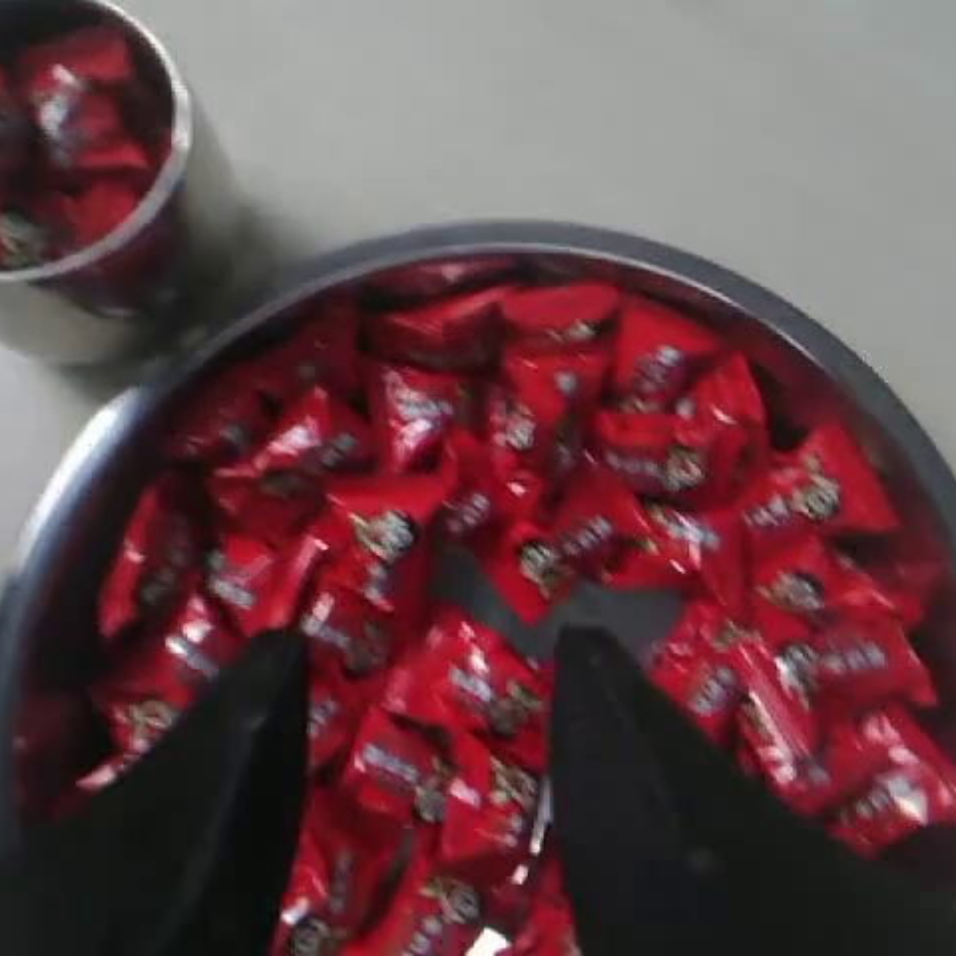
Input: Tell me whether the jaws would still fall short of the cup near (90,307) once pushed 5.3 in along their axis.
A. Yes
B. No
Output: B.
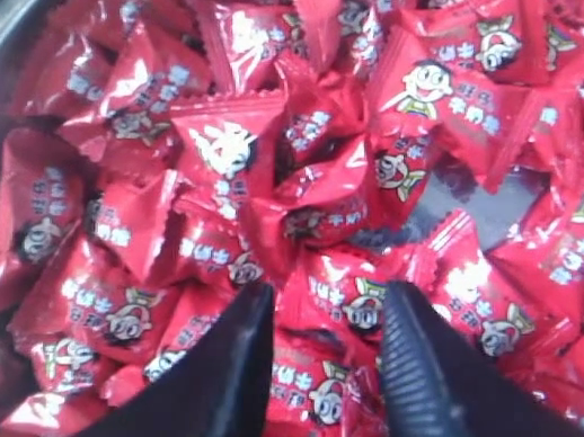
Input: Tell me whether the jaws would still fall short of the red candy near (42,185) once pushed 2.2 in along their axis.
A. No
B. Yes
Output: A.
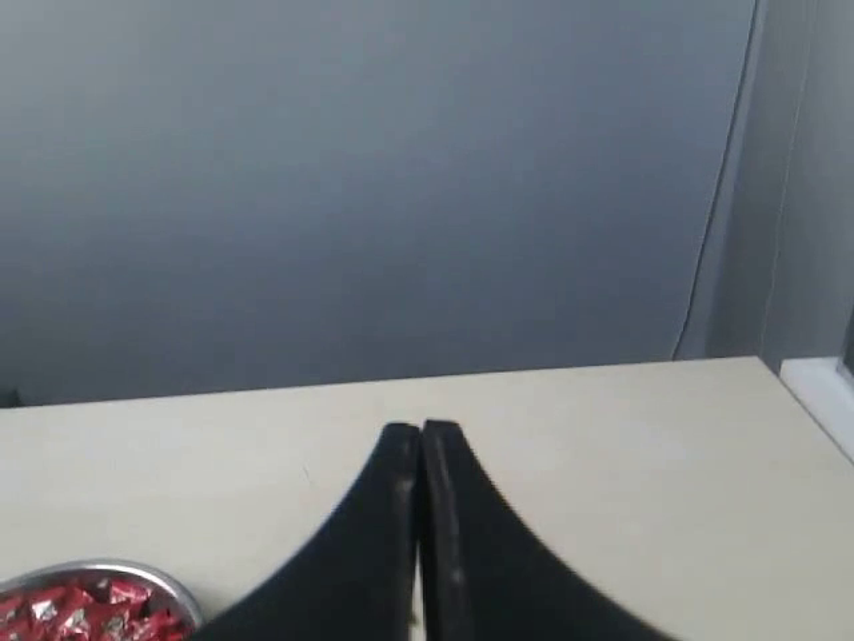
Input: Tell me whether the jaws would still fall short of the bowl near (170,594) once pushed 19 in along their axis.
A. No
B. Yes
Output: A.
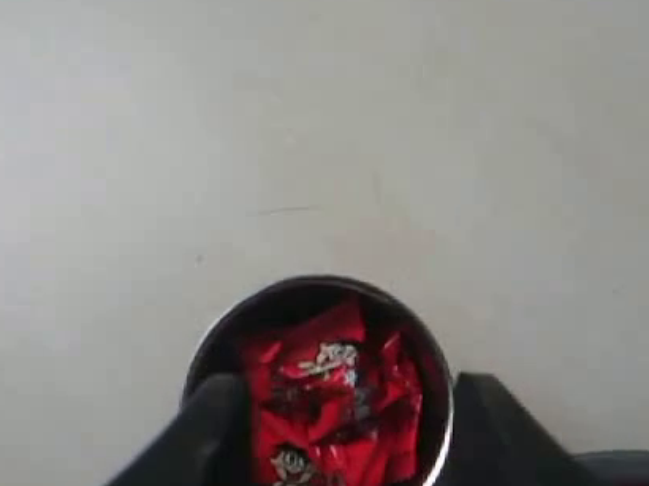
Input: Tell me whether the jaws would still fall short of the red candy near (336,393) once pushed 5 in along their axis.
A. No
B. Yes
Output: A.
